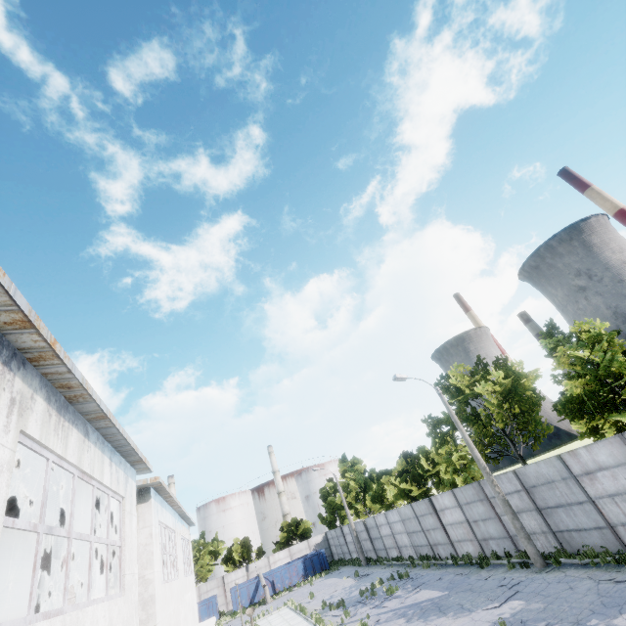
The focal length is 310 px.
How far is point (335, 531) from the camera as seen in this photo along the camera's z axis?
4259 centimetres

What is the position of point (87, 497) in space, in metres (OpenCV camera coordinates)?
(-6.54, 5.35, 9.09)

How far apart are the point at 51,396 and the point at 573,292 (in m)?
102

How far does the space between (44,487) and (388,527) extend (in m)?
32.0

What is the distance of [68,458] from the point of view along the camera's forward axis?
17.9 feet

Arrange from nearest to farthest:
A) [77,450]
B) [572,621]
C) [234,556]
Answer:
[77,450]
[572,621]
[234,556]

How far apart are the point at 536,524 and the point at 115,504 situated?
18.6 metres

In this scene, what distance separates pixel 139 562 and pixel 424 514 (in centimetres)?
2042

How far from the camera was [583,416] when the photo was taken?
1332cm

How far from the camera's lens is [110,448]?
779cm

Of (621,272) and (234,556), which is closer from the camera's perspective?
(234,556)

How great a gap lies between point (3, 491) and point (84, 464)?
2.72 metres

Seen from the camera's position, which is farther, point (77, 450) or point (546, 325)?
point (546, 325)

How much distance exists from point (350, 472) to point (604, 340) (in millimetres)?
34307

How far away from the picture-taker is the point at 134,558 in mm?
8500

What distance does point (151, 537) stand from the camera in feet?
36.4

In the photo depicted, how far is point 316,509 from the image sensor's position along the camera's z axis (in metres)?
76.1

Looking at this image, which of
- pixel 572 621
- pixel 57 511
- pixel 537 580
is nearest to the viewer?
pixel 57 511

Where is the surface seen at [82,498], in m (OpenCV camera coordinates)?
(-6.66, 5.36, 9.05)

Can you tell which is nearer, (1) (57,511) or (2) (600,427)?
(1) (57,511)

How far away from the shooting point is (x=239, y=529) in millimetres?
69188

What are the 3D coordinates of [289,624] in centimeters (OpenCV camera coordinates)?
(-169, 2197, 2208)

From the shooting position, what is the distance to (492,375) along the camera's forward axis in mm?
22469
